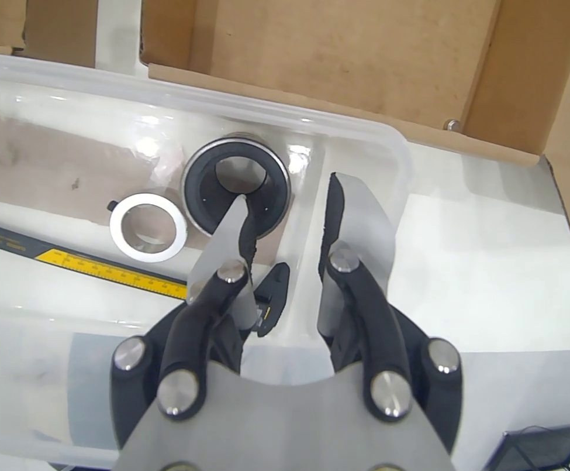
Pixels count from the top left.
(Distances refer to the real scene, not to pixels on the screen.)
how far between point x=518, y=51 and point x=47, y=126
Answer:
306mm
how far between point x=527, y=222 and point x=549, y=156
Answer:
123mm
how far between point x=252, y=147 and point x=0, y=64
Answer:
90mm
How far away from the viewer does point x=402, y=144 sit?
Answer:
105mm
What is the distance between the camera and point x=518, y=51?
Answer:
154mm
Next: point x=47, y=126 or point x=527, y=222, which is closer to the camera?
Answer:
point x=47, y=126
